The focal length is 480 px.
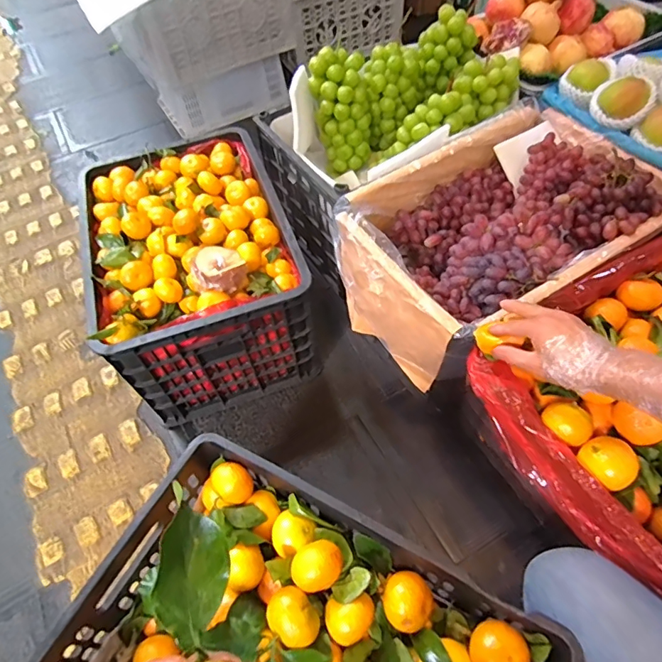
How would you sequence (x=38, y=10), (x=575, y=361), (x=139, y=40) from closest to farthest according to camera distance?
(x=575, y=361), (x=139, y=40), (x=38, y=10)

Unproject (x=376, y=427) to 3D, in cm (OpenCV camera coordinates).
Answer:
(8.2, 17.5, 87.2)

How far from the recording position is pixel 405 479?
32.01 inches

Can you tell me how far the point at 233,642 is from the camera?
0.485 meters

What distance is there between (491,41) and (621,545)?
940mm

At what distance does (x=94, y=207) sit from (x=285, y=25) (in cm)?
82.6

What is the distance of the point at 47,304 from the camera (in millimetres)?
1086

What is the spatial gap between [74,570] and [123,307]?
427 millimetres

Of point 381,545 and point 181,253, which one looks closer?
point 381,545

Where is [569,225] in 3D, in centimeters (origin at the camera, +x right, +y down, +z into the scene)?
(37.4, -16.6, 75.3)

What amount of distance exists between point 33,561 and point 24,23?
2.108 m

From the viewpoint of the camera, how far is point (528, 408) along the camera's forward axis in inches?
22.92

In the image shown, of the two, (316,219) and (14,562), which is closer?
(14,562)

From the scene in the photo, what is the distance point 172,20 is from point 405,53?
0.642 metres

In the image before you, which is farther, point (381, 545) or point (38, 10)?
point (38, 10)

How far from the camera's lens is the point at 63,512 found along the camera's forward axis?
82.1 cm

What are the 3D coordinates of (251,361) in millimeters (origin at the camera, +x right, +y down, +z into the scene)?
(-138, 53, 838)

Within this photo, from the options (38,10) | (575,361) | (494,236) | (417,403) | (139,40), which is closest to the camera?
(575,361)

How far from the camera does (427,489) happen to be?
2.619 feet

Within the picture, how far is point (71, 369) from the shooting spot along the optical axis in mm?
984

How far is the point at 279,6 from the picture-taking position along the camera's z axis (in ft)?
4.244

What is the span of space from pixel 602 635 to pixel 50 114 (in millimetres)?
1876

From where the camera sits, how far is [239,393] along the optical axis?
90.8cm
